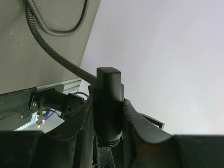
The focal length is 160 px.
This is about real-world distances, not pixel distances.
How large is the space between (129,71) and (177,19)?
320 millimetres

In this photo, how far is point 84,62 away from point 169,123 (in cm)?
51.2

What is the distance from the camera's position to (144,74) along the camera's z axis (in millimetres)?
785

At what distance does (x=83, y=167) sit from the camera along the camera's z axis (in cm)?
7.7

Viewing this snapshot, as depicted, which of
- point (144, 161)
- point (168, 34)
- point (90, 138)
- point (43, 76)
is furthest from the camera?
point (168, 34)

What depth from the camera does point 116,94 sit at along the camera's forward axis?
0.408ft

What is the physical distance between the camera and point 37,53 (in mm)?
423

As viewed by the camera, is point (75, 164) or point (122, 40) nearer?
point (75, 164)

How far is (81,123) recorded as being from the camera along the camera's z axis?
0.294 feet

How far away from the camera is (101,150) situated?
0.214m

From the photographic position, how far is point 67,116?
1.637 feet

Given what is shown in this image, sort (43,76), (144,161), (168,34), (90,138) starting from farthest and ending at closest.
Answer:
(168,34), (43,76), (90,138), (144,161)

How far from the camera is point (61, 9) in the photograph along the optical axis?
17.98 inches

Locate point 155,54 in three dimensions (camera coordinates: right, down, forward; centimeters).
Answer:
(20.1, -13.8, 76.7)

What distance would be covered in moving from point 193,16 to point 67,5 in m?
0.555

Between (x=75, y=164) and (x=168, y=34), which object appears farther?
(x=168, y=34)

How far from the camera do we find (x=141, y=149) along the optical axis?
0.153 feet

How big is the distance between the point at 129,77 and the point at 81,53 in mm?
252

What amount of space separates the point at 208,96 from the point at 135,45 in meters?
0.406

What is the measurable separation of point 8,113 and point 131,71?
54.7 centimetres

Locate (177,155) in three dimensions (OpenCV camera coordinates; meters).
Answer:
(0.013, 0.014, 0.032)

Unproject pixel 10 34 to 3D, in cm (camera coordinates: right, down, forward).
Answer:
(-20.2, -9.9, 31.7)
